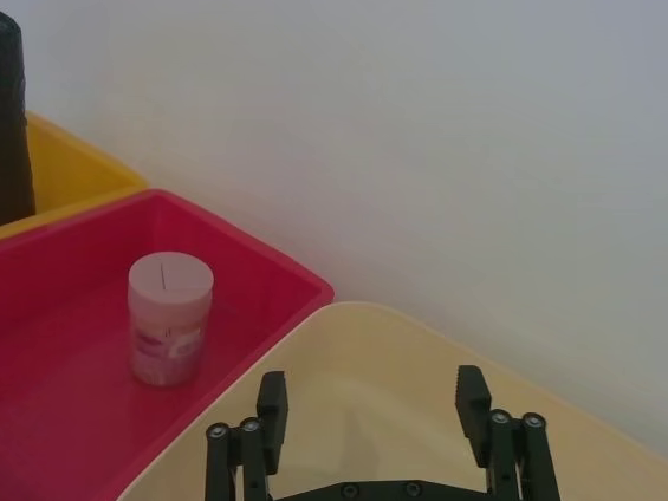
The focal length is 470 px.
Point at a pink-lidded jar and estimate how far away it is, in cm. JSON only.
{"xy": [169, 282], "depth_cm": 27.1}
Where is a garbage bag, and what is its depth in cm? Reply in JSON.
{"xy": [1, 173], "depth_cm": 33.3}
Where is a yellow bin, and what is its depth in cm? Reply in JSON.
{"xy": [78, 179], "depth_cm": 39.4}
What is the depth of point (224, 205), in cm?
42.0
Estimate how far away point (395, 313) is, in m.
0.311
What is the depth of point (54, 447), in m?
0.262
